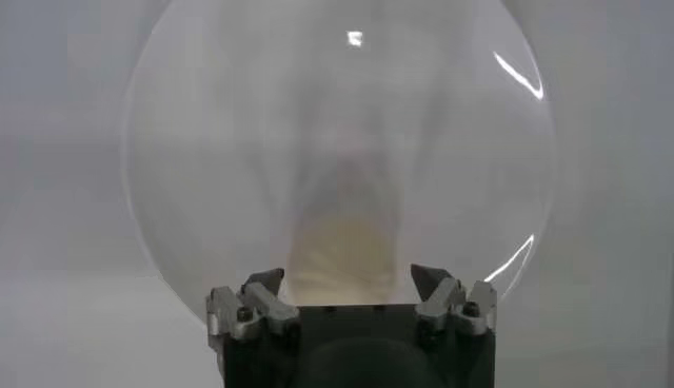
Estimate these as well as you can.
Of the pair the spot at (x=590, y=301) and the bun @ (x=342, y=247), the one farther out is the spot at (x=590, y=301).
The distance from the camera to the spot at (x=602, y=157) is 319 mm.
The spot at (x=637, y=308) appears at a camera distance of 332 mm.
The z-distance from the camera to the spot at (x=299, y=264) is 267 mm.
